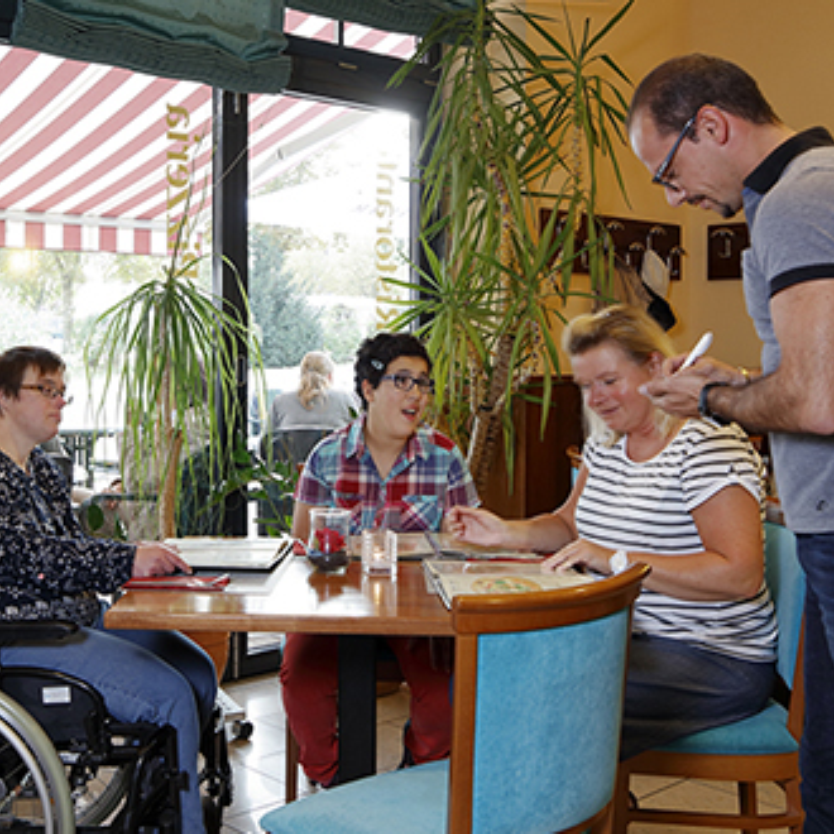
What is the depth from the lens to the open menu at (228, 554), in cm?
235.5
